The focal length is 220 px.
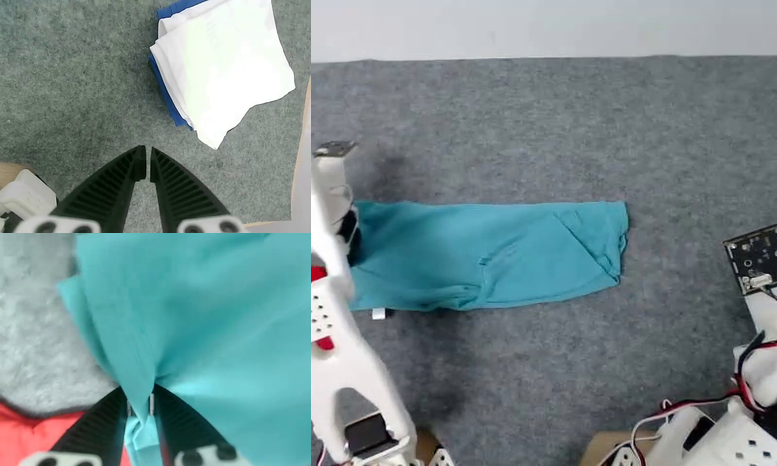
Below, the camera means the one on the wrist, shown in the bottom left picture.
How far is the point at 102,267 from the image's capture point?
0.277 feet

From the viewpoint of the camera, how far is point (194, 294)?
3.77 inches

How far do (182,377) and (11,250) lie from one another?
0.092 meters

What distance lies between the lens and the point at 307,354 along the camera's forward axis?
0.371 ft

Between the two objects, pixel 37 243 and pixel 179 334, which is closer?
pixel 37 243

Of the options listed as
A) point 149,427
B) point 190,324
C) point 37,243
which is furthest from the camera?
point 149,427

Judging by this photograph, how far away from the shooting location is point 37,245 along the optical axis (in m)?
0.081

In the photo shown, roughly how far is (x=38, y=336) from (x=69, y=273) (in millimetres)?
33

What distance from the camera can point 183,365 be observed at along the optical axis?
0.370 feet

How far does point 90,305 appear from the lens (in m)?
0.091

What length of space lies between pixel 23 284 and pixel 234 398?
115 mm

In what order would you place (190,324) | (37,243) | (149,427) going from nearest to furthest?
(37,243)
(190,324)
(149,427)

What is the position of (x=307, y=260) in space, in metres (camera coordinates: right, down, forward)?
(0.065, -0.038, 0.093)

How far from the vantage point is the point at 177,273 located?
9.1cm

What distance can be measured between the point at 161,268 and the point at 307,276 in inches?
2.52

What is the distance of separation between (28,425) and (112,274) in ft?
0.309

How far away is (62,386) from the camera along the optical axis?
0.114 metres

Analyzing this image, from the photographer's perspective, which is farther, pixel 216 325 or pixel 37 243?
pixel 216 325

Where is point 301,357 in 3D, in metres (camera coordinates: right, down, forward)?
(0.076, 0.004, 0.114)

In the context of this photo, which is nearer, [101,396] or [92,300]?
[92,300]

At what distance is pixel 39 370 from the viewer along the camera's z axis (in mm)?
108

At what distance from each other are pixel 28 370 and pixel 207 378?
9.0 cm

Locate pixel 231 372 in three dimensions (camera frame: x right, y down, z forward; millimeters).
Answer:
(40, 12, 116)
